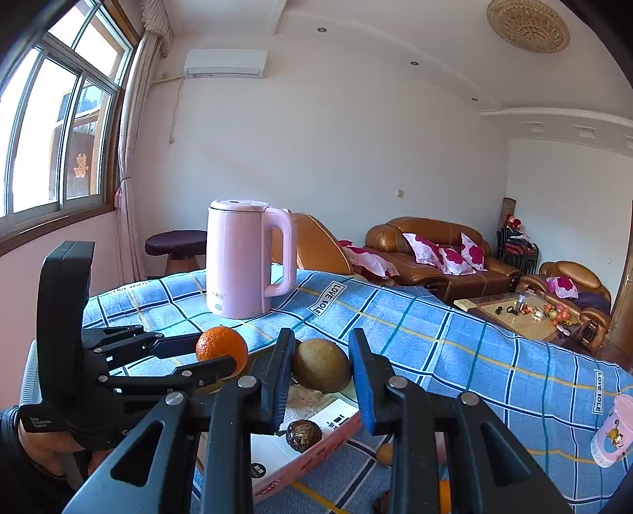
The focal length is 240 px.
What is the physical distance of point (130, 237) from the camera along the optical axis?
1601mm

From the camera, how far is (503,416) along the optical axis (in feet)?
0.727

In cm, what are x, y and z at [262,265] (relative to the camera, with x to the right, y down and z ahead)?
(-10.6, -1.3, 44.2)

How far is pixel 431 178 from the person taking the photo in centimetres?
271.3

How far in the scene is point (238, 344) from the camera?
19.5cm

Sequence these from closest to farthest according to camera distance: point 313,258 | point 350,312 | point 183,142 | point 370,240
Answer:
point 350,312 → point 313,258 → point 183,142 → point 370,240

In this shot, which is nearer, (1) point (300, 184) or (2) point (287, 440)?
(2) point (287, 440)

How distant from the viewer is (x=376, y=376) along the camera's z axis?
7.9cm

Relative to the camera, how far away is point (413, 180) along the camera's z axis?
2639mm

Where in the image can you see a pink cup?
(613, 431)

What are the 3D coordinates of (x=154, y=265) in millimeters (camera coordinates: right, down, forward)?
(-1526, -66, 1870)

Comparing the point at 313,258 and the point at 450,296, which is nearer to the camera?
the point at 313,258

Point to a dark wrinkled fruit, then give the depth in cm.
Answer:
[304,435], 19.9 cm

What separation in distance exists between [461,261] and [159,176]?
317.9cm

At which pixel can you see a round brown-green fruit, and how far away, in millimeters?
[323, 366], 97 millimeters

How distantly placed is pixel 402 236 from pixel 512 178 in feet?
9.931

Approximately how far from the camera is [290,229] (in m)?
0.412

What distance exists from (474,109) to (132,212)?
4627mm

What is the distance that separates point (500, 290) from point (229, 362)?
3.195 m

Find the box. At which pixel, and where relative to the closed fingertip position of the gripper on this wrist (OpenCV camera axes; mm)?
(317, 455), offset (-3, 131, 48)

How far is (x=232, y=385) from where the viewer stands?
0.238 ft
